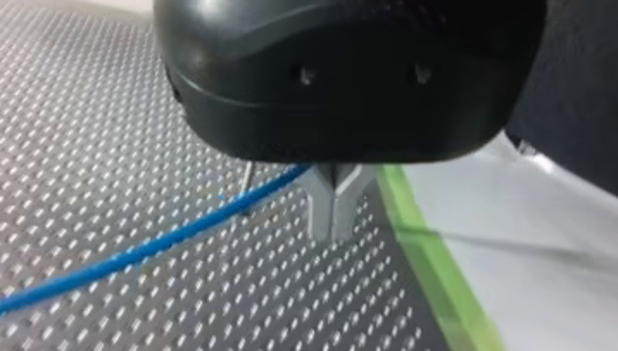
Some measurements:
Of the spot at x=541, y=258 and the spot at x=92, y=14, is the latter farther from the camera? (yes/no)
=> Yes
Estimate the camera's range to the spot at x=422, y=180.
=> Around 24.4 inches.
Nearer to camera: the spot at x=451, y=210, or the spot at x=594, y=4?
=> It looks like the spot at x=451, y=210 is nearer.
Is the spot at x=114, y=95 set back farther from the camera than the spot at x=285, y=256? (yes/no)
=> Yes
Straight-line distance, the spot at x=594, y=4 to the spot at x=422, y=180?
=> About 15.9 inches apart.
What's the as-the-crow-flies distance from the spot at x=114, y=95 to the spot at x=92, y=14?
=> 9.6 inches or so.
